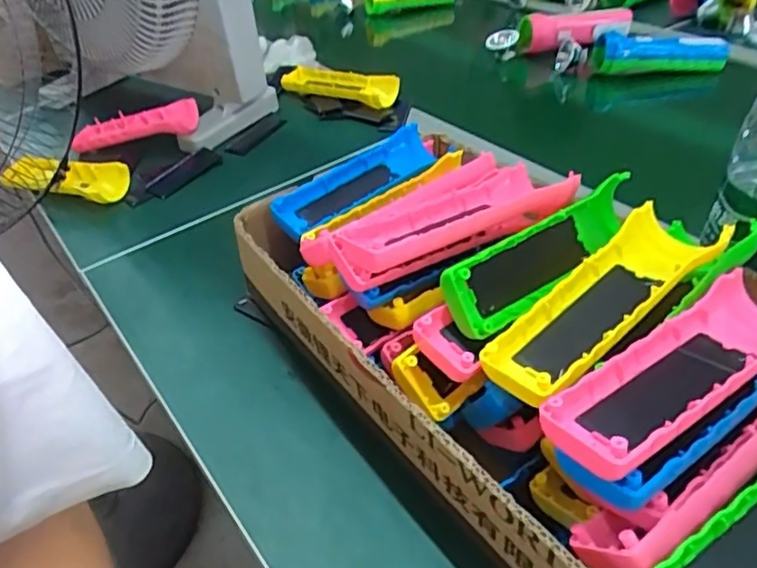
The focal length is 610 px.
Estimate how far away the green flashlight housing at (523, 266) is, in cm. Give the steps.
Edges: (439, 287), (629, 178)
Real size ≈ 12.9 cm
Size in the image = √((629 − 439)² + (287 − 178)²) = 219 px
Depth = focal length × real size / size in the image = 610 × 12.9 / 219 = 35.9 cm
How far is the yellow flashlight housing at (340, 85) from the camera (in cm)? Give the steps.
Edges: (280, 81), (399, 94)
Real size ≈ 15.0 cm
Size in the image = √((399 − 280)² + (94 − 81)²) = 120 px
Depth = focal length × real size / size in the image = 610 × 15.0 / 120 = 76.2 cm
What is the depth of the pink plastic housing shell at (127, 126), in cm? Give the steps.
Edges: (73, 139), (199, 114)
Real size ≈ 14.9 cm
Size in the image = √((199 − 73)² + (139 − 114)²) = 128 px
Depth = focal length × real size / size in the image = 610 × 14.9 / 128 = 71.0 cm
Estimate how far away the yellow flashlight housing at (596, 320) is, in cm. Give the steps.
Edges: (527, 404), (728, 225)
Real size ≈ 14.2 cm
Size in the image = √((728 − 527)² + (404 − 225)²) = 269 px
Depth = focal length × real size / size in the image = 610 × 14.2 / 269 = 32.2 cm
